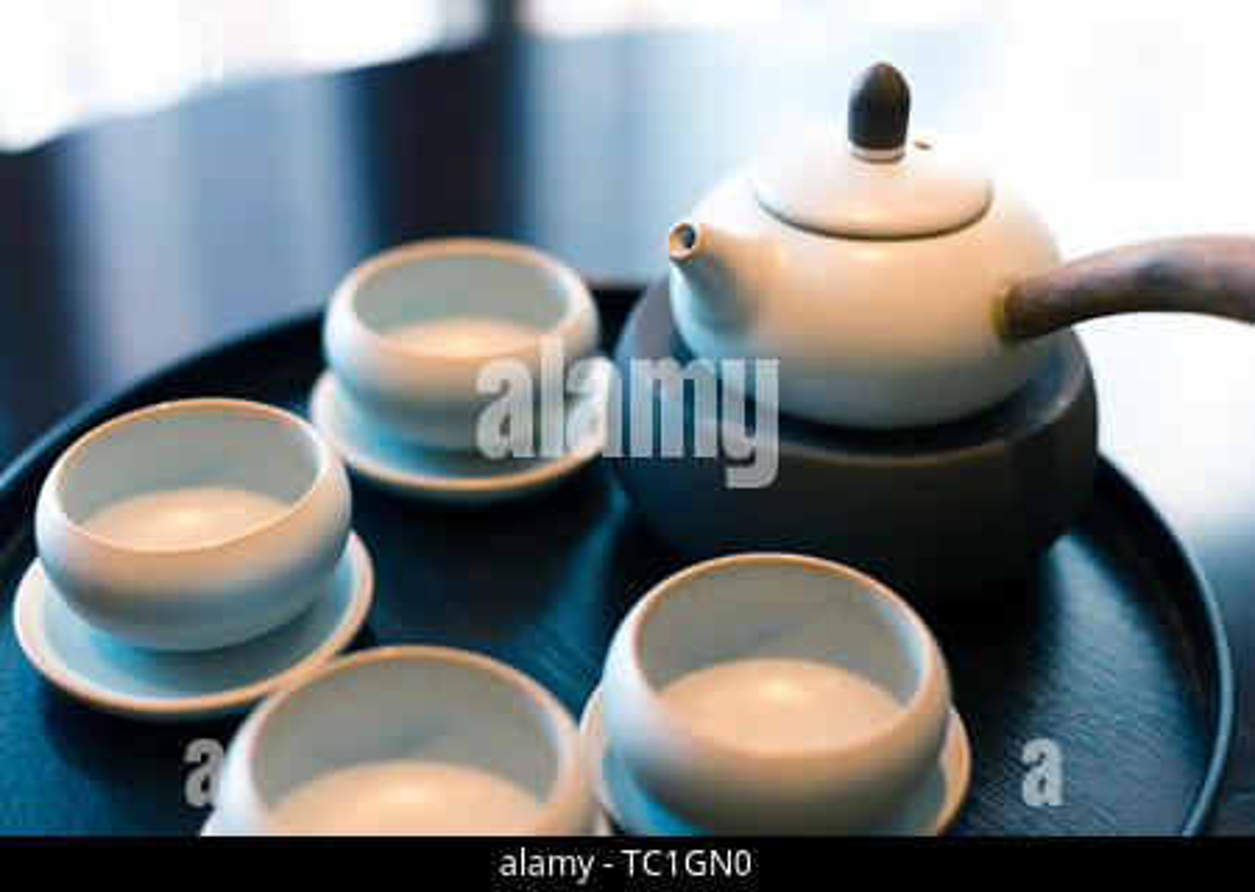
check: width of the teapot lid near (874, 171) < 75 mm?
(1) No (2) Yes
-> (2)
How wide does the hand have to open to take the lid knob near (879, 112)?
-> 14 mm.
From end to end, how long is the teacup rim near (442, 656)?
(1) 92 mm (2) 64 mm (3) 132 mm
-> (2)
